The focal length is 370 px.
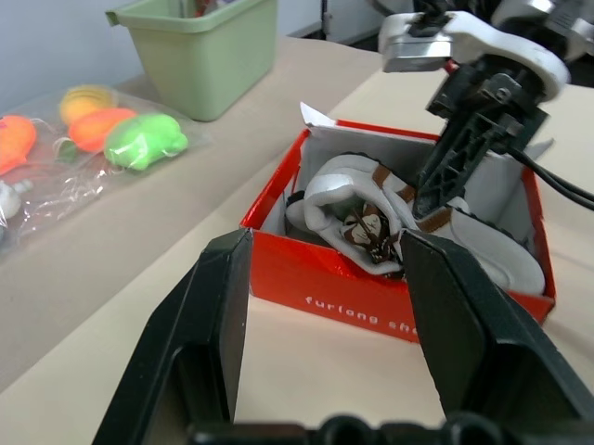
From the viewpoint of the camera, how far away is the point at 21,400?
0.797ft

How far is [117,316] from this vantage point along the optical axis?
0.291 meters

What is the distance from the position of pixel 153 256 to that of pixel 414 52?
0.277 meters

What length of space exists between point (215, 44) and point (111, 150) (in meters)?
0.184

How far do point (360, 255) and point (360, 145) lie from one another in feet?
0.424

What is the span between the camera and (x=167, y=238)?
0.359m

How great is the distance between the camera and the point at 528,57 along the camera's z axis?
0.597 ft

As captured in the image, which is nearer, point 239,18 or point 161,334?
point 161,334

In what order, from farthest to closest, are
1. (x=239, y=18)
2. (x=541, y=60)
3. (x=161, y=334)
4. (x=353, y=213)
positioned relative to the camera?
(x=239, y=18)
(x=353, y=213)
(x=541, y=60)
(x=161, y=334)

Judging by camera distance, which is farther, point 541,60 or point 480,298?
point 541,60

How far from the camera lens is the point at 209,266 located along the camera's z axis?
0.240 feet

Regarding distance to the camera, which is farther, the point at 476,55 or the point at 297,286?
the point at 297,286

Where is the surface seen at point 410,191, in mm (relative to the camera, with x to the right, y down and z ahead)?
(72, -20, 231)

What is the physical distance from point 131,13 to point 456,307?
537mm

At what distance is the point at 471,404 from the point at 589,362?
261mm

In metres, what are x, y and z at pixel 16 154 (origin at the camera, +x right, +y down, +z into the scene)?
(-0.327, -0.081, 0.421)

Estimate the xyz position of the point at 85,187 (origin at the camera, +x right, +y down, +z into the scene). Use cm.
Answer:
(-23.6, -4.0, 40.6)

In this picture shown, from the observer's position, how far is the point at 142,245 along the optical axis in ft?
1.161

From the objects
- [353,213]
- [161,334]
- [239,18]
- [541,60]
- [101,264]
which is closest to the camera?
[161,334]

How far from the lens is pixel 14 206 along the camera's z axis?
1.147 feet

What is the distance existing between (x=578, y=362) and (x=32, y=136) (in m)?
0.593

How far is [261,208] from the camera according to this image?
0.285 meters

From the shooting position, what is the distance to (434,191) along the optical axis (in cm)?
22.7
